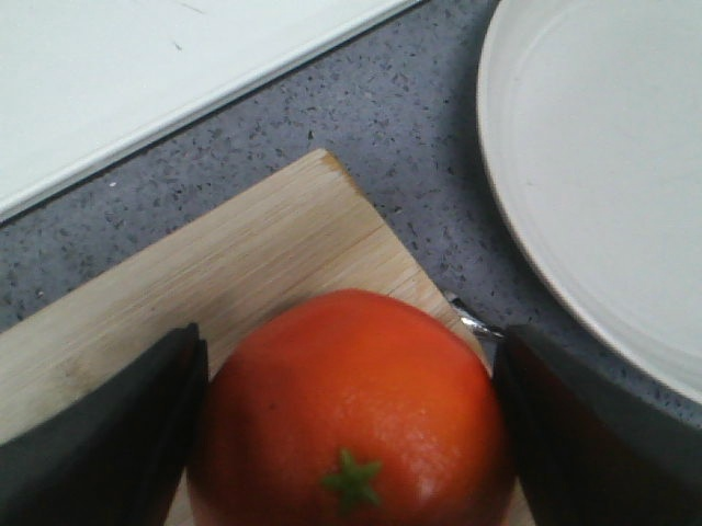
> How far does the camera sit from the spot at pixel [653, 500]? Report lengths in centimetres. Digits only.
6.1
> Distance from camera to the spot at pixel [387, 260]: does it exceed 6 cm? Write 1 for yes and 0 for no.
1
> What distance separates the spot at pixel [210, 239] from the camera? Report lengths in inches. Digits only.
6.0
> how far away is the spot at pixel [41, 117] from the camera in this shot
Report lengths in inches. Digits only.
6.5
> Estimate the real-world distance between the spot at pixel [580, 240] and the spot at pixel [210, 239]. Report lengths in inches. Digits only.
4.7
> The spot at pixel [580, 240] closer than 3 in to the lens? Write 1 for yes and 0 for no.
0
